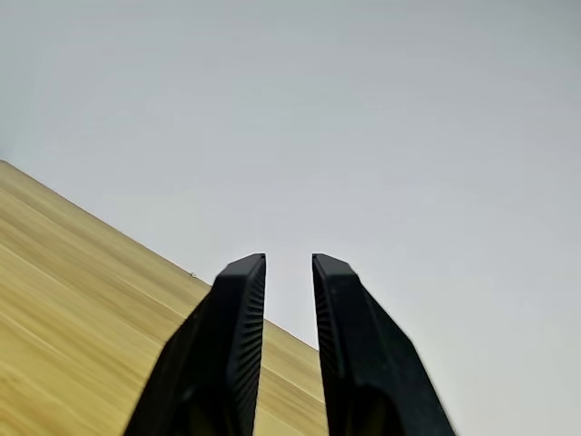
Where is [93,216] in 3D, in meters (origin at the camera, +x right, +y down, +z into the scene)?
(-0.601, -0.054, 0.838)

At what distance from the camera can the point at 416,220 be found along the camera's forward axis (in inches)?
28.24

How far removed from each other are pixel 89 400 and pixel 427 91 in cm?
86.6

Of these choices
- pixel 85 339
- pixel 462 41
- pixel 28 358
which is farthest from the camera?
pixel 462 41

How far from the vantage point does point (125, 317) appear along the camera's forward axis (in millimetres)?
477

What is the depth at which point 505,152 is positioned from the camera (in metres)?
0.67

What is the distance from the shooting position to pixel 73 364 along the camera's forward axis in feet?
1.10

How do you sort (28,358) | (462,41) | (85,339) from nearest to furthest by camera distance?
1. (28,358)
2. (85,339)
3. (462,41)

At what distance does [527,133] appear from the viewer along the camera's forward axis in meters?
0.66

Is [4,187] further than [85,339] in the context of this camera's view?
Yes

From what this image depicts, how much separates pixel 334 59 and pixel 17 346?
0.82 metres

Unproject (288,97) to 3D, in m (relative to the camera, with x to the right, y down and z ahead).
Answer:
(-0.008, -0.364, 0.735)

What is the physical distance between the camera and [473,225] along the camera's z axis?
699mm

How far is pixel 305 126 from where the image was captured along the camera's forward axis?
735 millimetres

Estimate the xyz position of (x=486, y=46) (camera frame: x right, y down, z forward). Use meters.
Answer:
(0.468, -0.451, 0.656)

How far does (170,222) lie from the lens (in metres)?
0.81

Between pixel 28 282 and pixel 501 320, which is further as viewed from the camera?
pixel 501 320

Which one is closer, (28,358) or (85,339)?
(28,358)

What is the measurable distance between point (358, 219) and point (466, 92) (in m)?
0.40

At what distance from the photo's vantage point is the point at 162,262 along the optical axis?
31.14 inches

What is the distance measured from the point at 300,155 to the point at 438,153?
34.7 centimetres

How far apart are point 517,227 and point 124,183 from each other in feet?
3.52

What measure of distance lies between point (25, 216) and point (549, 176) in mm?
1229
